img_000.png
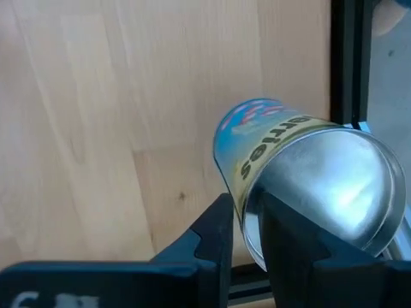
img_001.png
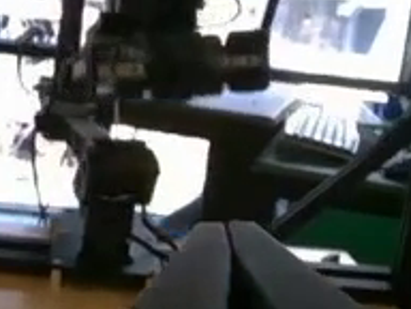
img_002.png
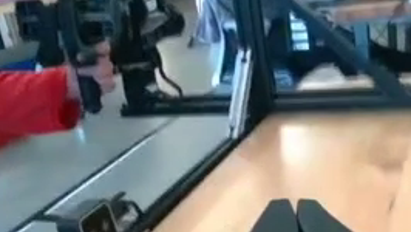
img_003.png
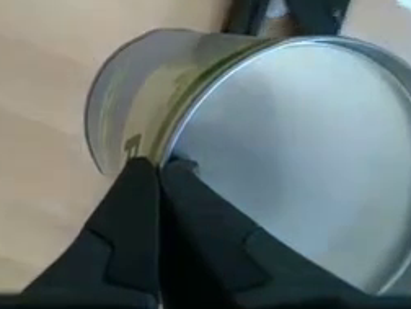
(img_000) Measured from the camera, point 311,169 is 11.1cm away.
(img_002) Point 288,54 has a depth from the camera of 85.3cm.
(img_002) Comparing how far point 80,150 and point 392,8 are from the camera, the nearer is point 392,8.
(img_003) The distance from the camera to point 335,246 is 14.4cm.
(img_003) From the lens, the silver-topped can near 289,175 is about 13.6cm away.
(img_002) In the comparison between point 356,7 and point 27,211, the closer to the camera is point 356,7.
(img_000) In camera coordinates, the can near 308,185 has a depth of 11.3cm.
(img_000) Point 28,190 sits 19.9cm from the camera.
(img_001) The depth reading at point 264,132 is 121.9cm.
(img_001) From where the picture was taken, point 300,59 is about 366.5cm away.
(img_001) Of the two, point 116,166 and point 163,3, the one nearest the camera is point 163,3.
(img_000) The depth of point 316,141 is 10.9cm.
